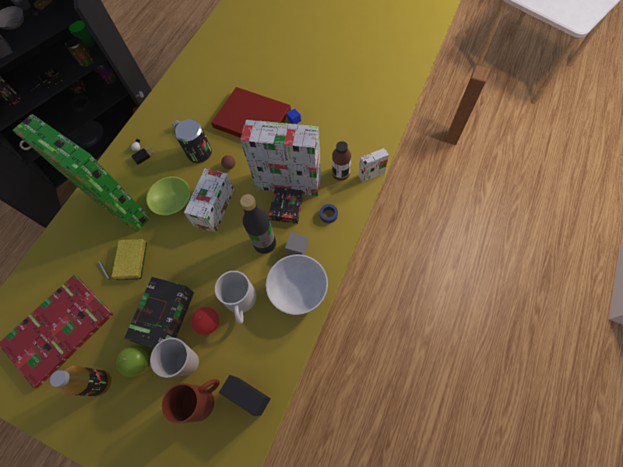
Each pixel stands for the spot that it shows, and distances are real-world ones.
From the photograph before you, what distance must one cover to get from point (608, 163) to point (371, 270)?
53.84 inches

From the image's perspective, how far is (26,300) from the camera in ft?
3.27

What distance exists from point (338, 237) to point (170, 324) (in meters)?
0.46

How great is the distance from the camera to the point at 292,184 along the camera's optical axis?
3.428ft

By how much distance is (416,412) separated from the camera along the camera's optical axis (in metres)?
1.59

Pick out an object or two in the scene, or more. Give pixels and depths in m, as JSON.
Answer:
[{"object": "bottle", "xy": [341, 161], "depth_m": 1.014}, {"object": "box", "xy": [283, 156], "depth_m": 0.929}]

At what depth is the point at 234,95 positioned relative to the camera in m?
1.21

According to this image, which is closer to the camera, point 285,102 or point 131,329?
point 131,329

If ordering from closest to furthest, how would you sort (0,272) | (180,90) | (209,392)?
(209,392) < (180,90) < (0,272)

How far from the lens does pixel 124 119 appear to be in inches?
90.04

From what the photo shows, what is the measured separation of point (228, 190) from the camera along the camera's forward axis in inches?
41.83

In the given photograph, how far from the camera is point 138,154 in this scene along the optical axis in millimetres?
1147

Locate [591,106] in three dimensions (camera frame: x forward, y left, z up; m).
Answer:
(2.174, -1.550, 0.705)

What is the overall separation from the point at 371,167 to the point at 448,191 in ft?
3.62

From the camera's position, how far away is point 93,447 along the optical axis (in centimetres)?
85.2

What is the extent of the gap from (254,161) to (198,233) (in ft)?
0.83

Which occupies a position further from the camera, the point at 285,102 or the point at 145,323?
the point at 285,102

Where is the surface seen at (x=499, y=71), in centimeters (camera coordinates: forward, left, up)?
(230.8, -110.6, 95.0)
